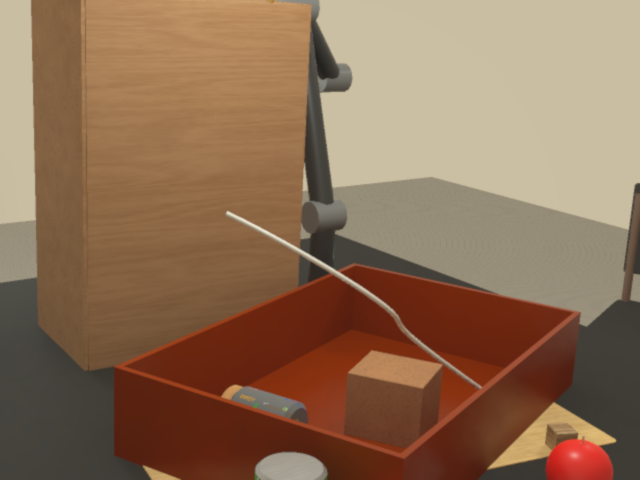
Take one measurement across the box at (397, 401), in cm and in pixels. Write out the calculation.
True size ~ 13.3 cm
Edge pixels: (346, 391), (438, 409)
Size in pixels = sqrt((438 - 346)**2 + (409 - 391)**2) = 94 px
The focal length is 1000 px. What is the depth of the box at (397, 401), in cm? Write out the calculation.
Distance = focal length * true size / size in pixels = 1000 * 13.3 / 94 = 141.5 cm
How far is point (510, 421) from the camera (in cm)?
132.7
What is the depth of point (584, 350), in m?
1.718
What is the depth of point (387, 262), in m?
2.187
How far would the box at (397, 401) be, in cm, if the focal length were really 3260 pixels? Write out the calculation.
Distance = focal length * true size / size in pixels = 3260 * 13.3 / 94 = 461.3 cm
